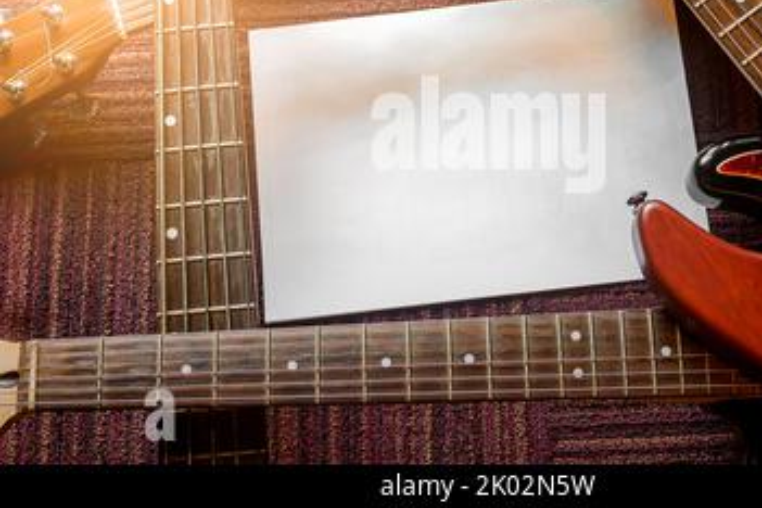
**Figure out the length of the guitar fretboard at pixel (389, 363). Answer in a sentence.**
In the real world, the longest dimension of the guitar fretboard at pixel (389, 363) is about 42.0 centimeters.

